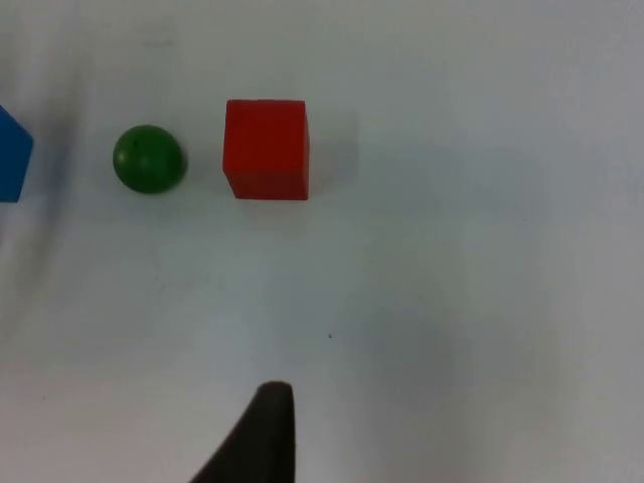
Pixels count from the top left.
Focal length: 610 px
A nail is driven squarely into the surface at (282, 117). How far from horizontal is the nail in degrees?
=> 85°
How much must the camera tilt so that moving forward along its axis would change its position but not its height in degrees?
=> 70°
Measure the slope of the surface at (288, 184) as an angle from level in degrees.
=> 84°
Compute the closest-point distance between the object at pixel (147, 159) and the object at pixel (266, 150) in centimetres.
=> 3.4 centimetres
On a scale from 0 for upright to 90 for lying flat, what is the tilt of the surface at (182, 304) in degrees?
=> 90°
